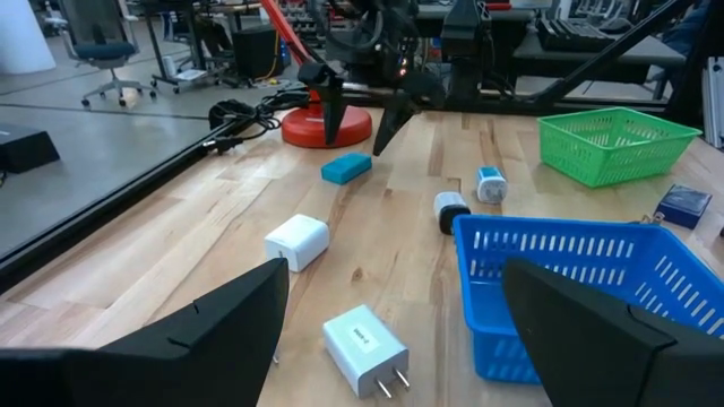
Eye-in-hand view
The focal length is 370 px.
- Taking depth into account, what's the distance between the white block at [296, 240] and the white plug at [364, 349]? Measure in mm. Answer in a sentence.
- The direct distance between the white block at [296, 240] and the white plug at [364, 349] works out to 119 mm.
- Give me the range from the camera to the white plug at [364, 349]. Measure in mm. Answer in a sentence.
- Along the camera's viewing axis, the white plug at [364, 349] is 216 mm out.
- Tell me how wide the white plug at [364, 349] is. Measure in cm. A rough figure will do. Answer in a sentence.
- The white plug at [364, 349] measures 4 cm across.
